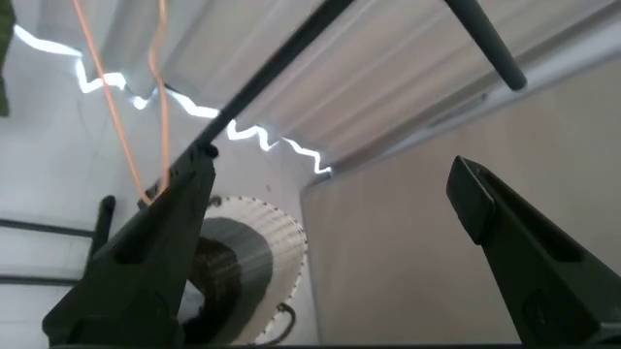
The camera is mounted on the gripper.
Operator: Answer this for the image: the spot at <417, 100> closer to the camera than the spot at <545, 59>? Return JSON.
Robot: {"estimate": false}
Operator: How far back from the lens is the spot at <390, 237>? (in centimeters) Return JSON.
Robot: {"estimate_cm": 126}
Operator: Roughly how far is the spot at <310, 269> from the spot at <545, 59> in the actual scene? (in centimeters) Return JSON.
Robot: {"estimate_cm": 126}
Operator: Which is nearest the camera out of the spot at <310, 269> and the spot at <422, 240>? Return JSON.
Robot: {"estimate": "spot at <422, 240>"}
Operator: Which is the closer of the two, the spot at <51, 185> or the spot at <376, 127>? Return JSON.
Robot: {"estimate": "spot at <51, 185>"}
